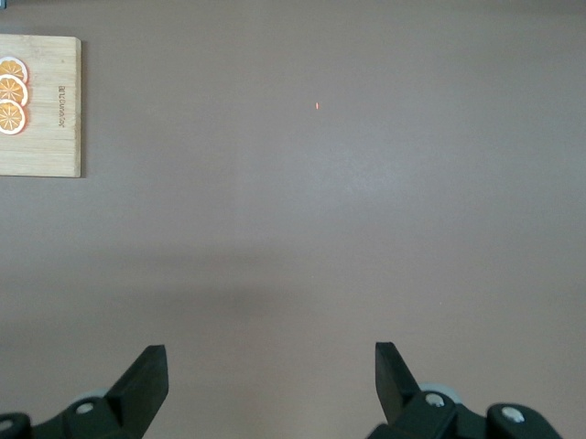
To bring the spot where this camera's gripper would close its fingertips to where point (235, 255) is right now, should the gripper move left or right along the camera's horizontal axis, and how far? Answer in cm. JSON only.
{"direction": "left", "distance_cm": 9.5}

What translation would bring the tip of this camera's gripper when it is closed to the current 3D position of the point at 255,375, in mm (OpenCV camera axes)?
(-60, 219, 472)

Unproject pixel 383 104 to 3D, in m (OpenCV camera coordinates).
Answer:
(0.153, -0.203, 0.617)

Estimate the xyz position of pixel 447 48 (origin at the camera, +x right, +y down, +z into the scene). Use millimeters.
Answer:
(265, -302, 613)

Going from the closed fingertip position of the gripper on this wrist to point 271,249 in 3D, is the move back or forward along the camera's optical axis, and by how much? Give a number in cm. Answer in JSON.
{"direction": "forward", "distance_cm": 46.4}

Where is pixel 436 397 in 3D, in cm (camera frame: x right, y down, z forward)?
(4.1, 5.1, 10.2)

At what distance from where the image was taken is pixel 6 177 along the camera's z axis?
0.62 meters

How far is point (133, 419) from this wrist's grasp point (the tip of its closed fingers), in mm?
62

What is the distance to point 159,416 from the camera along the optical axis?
2.092ft

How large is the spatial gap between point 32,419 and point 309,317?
0.53m

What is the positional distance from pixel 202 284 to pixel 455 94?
1.829 ft

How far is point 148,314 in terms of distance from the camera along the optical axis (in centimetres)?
63.3

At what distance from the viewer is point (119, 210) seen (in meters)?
0.63

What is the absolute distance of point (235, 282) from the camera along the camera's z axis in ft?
2.07

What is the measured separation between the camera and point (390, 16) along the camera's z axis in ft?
2.01

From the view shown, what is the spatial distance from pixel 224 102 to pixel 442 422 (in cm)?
60.7

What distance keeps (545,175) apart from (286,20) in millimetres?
531

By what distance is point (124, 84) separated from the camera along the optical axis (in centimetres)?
61.8

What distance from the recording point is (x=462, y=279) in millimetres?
628

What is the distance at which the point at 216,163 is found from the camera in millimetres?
622

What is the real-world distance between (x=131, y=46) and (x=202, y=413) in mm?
669

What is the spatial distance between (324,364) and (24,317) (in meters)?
0.55
